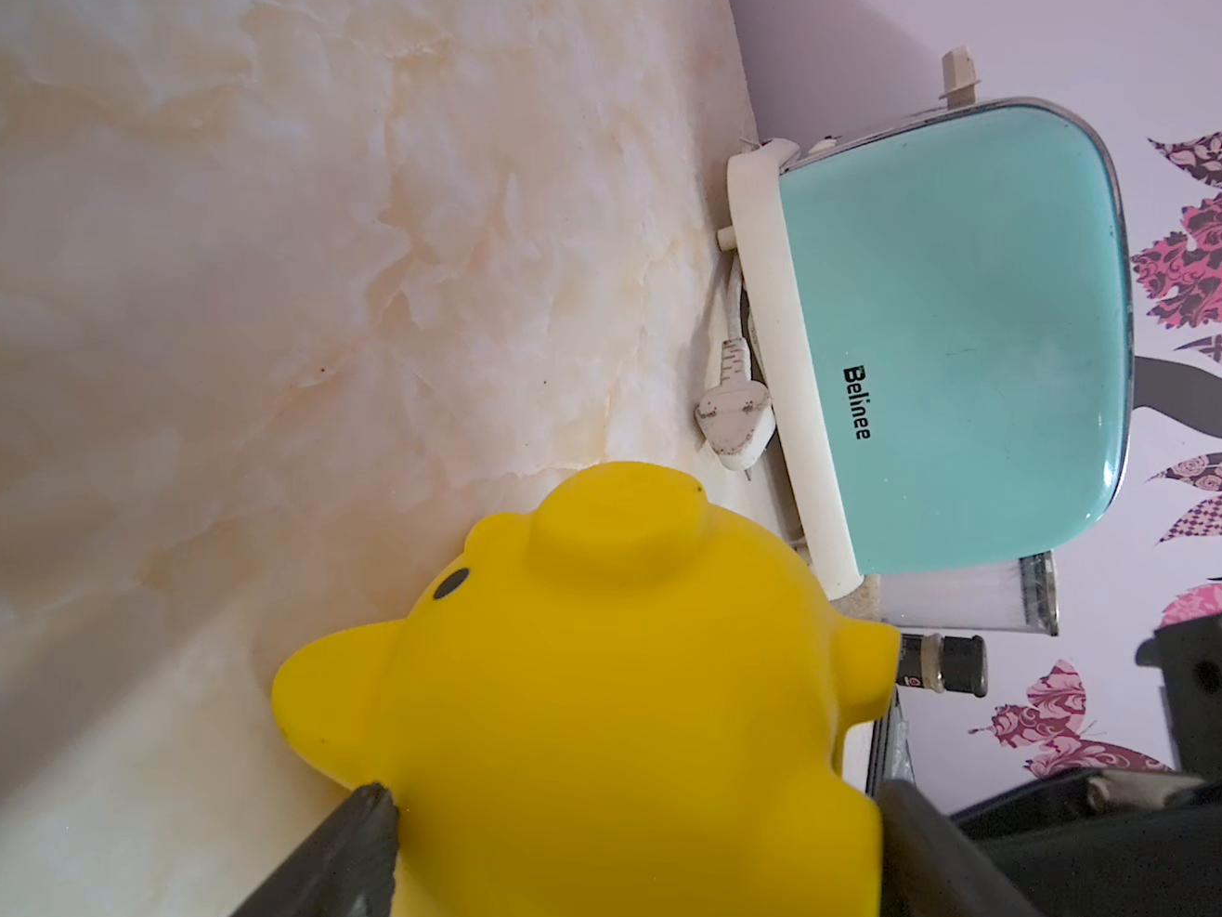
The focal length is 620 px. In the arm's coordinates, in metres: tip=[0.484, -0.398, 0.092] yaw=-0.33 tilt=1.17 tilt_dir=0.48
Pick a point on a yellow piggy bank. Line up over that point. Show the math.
Yellow piggy bank: pixel (594, 668)
Spot straight below the gripper: (625, 821)
Error right in the image ≈ -0.006 m
Error up in the image ≈ 0.021 m
Image right, in the arm's axes = (cos(yaw), sin(yaw)) = (cos(-0.33), sin(-0.33)) = (0.946, -0.324)
Image up, in the arm's axes = (-sin(yaw), cos(yaw)) = (0.324, 0.946)
Move = error right * image right + error up * image up = -0.006 * (0.946, -0.324) + 0.021 * (0.324, 0.946) = (0.001, 0.022) m
New position = tip + move = (0.484, -0.398) + (0.001, 0.022) = (0.485, -0.376) m
Distance to move = sqrt(0.001^2 + 0.022^2) = 0.022 m
Lined up to begin with (within 0.02 m)? 0.022 >= 0.02, so no
